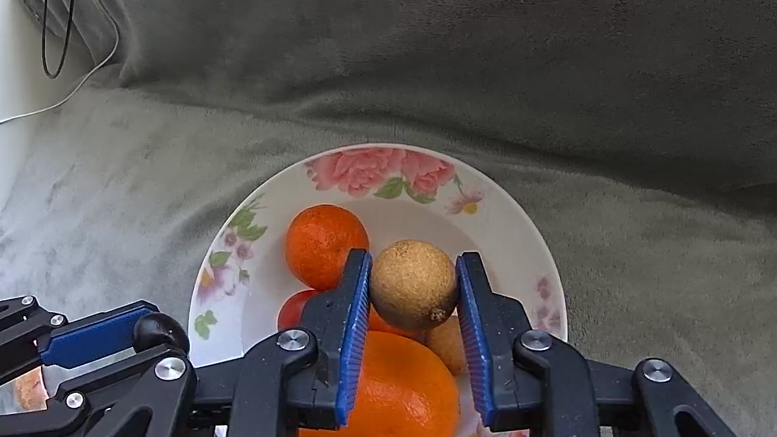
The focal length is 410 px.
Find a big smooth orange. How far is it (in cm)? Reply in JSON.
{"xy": [400, 426], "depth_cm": 11.1}
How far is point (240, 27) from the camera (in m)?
0.241
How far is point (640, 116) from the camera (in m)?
0.169
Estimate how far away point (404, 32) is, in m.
0.192
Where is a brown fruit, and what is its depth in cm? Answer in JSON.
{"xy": [411, 278], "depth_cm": 10.8}
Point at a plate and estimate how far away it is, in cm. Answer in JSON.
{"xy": [404, 191], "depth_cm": 19.9}
